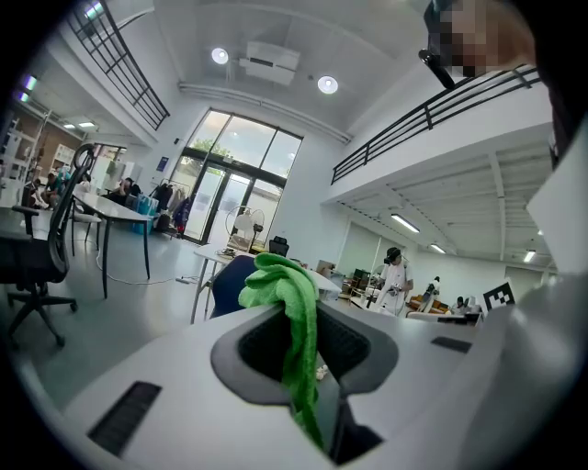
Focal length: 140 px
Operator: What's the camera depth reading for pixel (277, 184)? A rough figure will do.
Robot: about 4.2 meters
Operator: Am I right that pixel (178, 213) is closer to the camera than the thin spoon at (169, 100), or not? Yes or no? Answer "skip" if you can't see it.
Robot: skip
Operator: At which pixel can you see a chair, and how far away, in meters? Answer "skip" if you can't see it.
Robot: (227, 286), 0.7 meters
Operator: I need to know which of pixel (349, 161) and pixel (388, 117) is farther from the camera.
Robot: pixel (349, 161)
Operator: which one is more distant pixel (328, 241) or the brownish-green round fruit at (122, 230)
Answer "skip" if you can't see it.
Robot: skip
